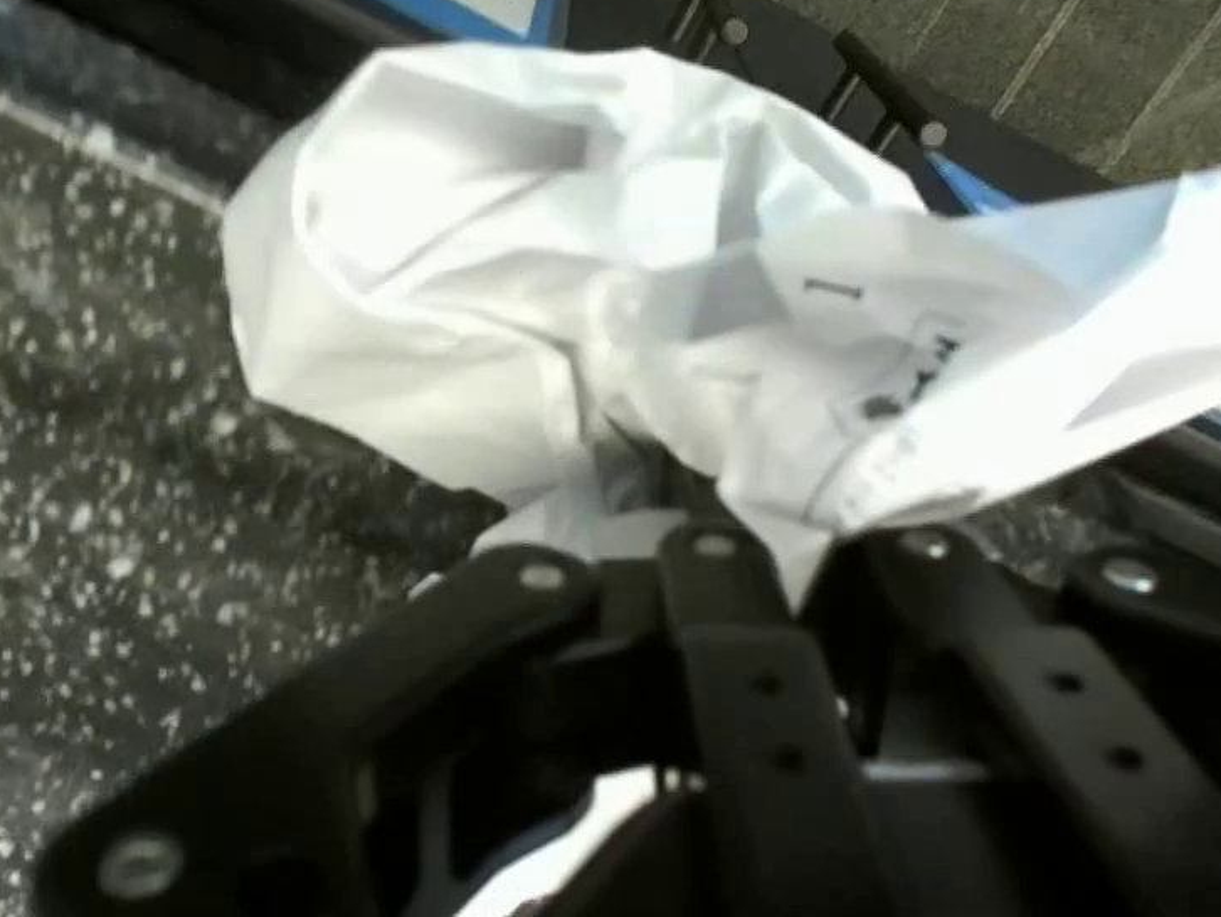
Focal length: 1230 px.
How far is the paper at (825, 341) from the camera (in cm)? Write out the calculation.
Real size ≈ 11.8 cm
Endpoints: (225, 234), (1203, 409)
Size in pixels = √((1203 - 225)² + (409 - 234)²) = 994 px
Distance from the camera = focal length × real size / size in pixels = 1230 × 11.8 / 994 = 14.6 cm
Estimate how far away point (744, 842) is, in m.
0.077
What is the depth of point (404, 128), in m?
0.153
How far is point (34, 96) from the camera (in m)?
0.167
